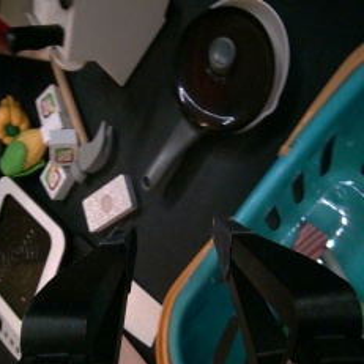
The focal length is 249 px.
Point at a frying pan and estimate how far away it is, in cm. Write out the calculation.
Position in the image: (222, 63)
Opposite edges: (174, 87), (270, 112)
Size in the image = √((270 − 174)² + (112 − 87)²) = 99 px
True size ≈ 10.5 cm
Distance from the camera = focal length × true size / size in the image = 249 × 10.5 / 99 = 26.4 cm
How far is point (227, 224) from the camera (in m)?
0.13
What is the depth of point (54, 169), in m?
0.37
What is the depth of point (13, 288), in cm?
37.8
